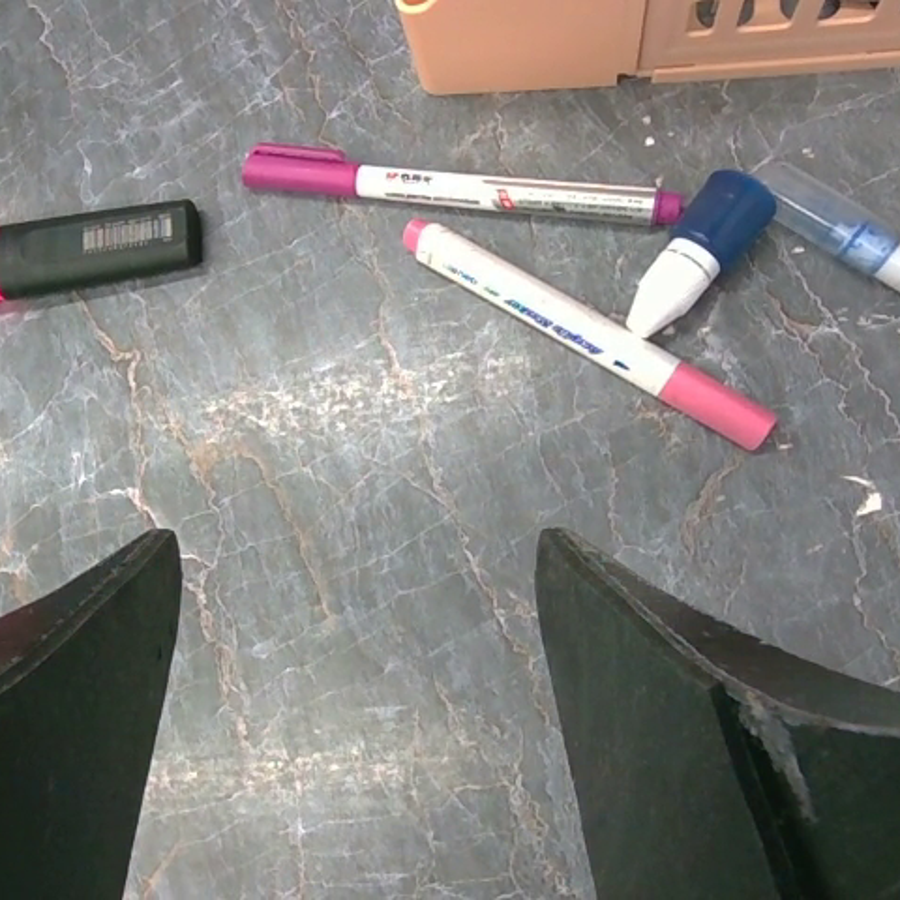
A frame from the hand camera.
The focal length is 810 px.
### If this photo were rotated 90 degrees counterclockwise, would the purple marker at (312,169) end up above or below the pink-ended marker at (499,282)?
below

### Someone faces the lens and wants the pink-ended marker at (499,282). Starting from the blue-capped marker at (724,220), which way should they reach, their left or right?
right

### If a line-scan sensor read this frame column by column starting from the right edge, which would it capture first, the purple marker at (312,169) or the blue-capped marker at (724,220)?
the blue-capped marker

